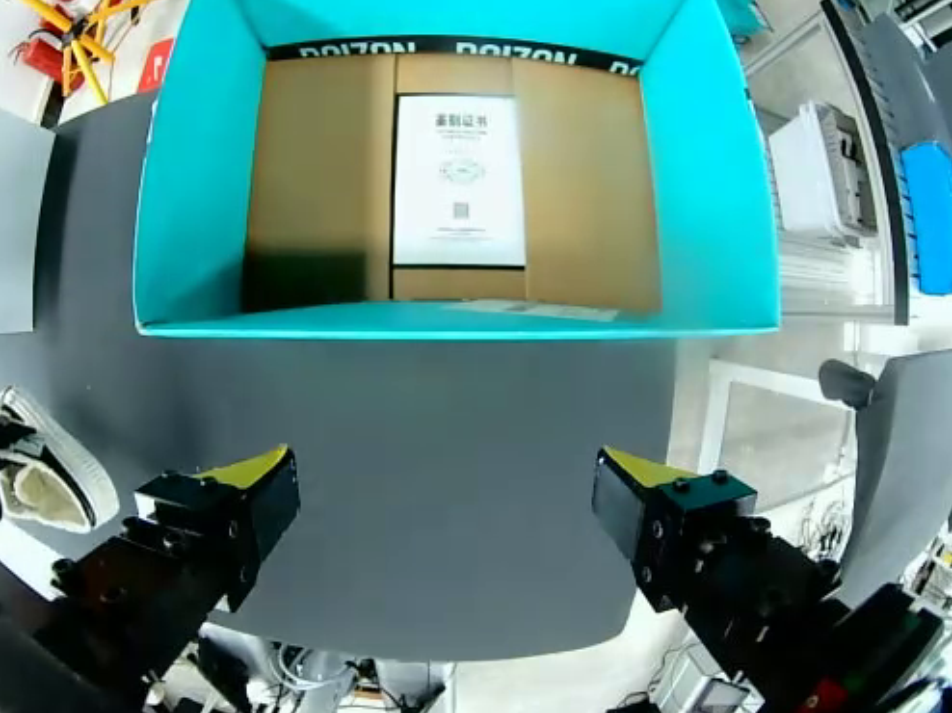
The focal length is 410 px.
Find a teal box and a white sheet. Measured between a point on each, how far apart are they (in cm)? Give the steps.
Teal box: at (199, 147), depth: about 24.4 cm
White sheet: at (457, 178), depth: about 34.7 cm
Difference across the image: about 19.5 cm
Depth difference = 34.7 - 24.4 = 10.3 cm
Straight-line distance = sqrt(difference across the image^2 + depth difference^2) = sqrt(19.5^2 + 10.3^2) = 22.1 cm
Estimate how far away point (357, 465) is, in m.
0.350
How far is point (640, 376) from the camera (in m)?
0.353
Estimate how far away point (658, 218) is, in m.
0.344
